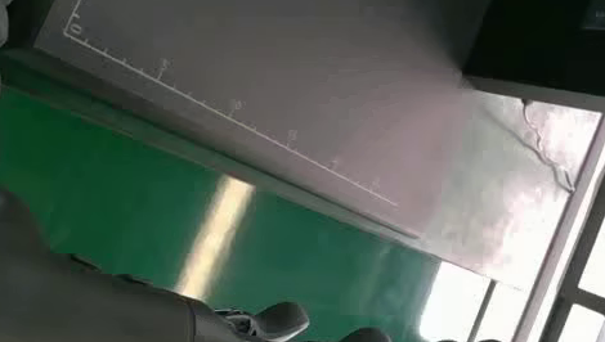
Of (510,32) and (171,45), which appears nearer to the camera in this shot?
(171,45)

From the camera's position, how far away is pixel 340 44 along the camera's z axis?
0.385 metres

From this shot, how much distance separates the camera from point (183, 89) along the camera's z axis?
1.042 ft

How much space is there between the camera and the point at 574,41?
42.8 centimetres

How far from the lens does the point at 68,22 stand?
0.272 meters

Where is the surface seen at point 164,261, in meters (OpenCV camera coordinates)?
(-0.108, 0.073, 0.451)

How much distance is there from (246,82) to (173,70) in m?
0.048

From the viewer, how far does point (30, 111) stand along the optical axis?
0.362m

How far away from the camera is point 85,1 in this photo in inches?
10.81

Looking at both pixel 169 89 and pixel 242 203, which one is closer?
pixel 169 89

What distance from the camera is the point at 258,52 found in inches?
13.50

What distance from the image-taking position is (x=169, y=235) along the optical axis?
448 millimetres

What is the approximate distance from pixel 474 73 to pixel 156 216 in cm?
29.2

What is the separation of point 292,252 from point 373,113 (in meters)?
0.181

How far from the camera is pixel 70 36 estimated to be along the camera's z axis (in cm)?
27.4

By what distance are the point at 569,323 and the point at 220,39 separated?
2.800 meters

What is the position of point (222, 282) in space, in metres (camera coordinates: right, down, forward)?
(-0.069, 0.098, 0.495)

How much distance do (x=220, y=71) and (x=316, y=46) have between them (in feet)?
0.240

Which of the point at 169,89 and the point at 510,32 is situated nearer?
the point at 169,89

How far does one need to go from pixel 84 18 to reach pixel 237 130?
10.6cm

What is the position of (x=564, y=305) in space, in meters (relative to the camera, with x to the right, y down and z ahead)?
(1.333, 0.684, 2.651)
